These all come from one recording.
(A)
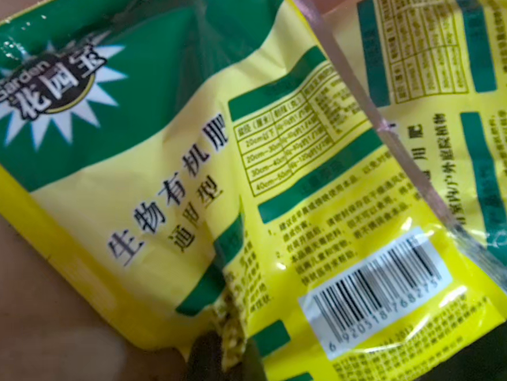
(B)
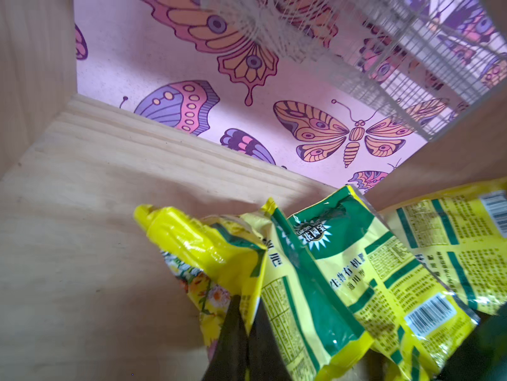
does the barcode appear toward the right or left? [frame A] right
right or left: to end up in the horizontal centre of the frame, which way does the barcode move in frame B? left
